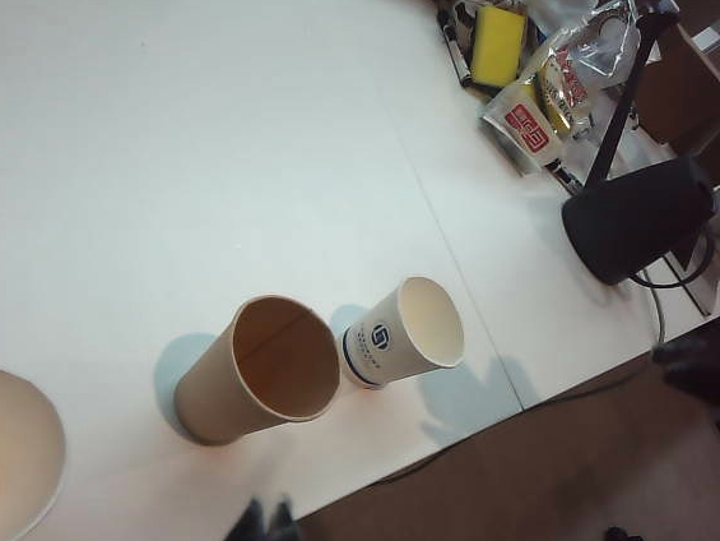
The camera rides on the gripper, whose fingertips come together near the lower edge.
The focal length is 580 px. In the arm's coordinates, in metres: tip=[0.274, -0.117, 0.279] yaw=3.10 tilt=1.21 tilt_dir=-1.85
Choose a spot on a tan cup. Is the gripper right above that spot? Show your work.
Tan cup: pixel (261, 368)
Going straight down, the gripper lands: below the image
Gap right in the image ≈ 0.101 m
Gap up in the image ≈ 0.159 m
Image right, in the arm's axes = (cos(yaw), sin(yaw)) = (cos(3.10), sin(3.10)) = (-0.999, 0.042)
Image up, in the arm's axes = (-sin(yaw), cos(yaw)) = (-0.042, -0.999)
Move = gap right × image right + gap up × image up = 0.101 × (-0.999, 0.042) + 0.159 × (-0.042, -0.999) = (-0.108, -0.155) m
Goal = tip + move = (0.274, -0.117) + (-0.108, -0.155) = (0.166, -0.272) m
Length of the move = √((-0.108)² + (-0.155)²) = 0.189 m
Lined up (within 0.02 m)? 0.189 ≥ 0.02, so no
